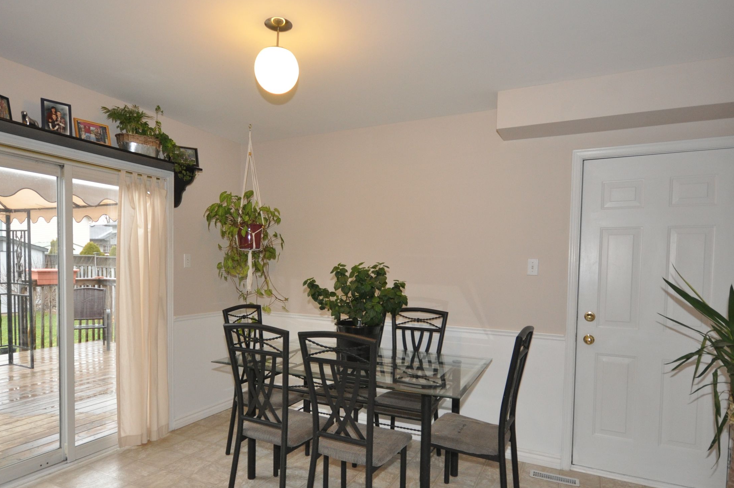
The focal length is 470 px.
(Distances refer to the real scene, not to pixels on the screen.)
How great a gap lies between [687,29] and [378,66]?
1547mm

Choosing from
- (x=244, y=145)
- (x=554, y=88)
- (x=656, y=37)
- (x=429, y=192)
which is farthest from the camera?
(x=244, y=145)

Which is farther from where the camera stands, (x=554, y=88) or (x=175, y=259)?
(x=175, y=259)

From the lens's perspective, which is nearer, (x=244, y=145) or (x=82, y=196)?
(x=82, y=196)

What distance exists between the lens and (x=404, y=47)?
2605 mm

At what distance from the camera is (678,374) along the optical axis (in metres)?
2.99

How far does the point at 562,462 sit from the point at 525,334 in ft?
4.67

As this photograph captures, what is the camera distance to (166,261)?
366 centimetres

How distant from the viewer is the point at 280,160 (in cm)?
439

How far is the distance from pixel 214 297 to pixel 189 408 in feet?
3.25

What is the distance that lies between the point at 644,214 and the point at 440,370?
1.69 m

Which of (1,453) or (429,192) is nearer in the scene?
(1,453)

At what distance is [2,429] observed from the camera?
2645 millimetres

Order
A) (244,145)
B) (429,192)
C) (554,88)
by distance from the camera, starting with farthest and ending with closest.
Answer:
(244,145), (429,192), (554,88)

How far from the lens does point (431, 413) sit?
254 cm

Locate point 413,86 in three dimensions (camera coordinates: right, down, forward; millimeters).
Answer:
(293, -1015, 3144)

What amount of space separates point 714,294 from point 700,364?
0.45 meters

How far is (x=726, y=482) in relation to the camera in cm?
275

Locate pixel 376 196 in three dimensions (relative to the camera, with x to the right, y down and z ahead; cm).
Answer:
(7, -39, 396)

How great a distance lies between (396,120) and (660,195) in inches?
75.6

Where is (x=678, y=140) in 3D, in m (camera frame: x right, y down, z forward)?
(1.92, -0.63, 3.06)

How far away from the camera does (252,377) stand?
8.00ft

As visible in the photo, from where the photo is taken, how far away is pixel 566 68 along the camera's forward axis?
2.91 metres
